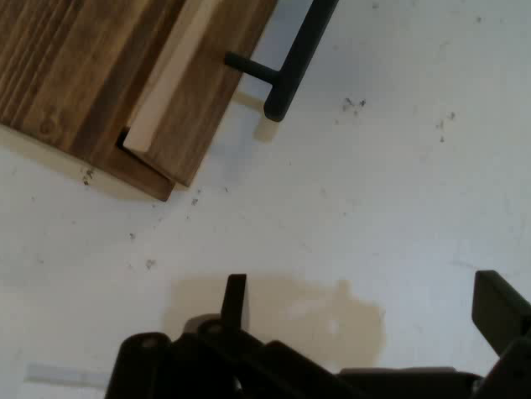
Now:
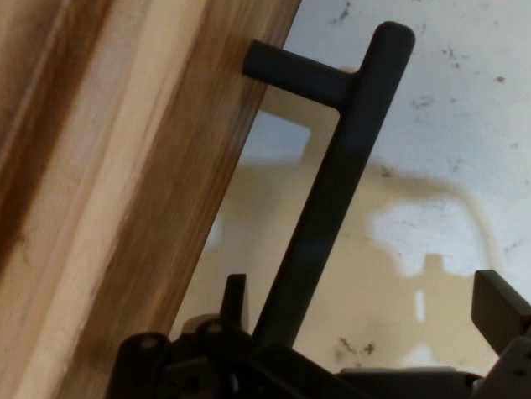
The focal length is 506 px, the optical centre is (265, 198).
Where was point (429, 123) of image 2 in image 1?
out of view
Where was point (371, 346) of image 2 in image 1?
[363, 101]
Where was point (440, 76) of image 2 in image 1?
out of view
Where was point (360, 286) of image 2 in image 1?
[358, 68]
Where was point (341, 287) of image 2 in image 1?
[347, 69]
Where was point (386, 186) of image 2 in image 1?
[375, 13]
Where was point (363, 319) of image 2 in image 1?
[359, 86]
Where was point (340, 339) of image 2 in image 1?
[345, 98]
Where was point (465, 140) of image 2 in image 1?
out of view
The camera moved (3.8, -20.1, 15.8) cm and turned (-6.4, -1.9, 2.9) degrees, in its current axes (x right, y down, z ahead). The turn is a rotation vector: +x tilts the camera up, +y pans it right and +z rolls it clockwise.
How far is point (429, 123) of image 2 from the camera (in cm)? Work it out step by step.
In image 1: out of view, so can't triangulate
Depth ~ 24.6 cm
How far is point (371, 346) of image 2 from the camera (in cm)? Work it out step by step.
In image 1: (363, 101)
Lens distortion: small
Corrected for the turn = (363, 101) rotated by (6.4, 1.9, -2.9) degrees = (377, 34)
Shift in y = 34 - 346 = -312 px
Pixels from centre = 34 - 198 = -164 px
Depth = (focal length * move down - pixels from centre * move ahead) / shift = (506 * (-20.1) - (-164) * 15.8) / (-312) = (-10170.6 - (-2591.2)) / (-312) = -7579.4 / (-312) = 24.3 cm
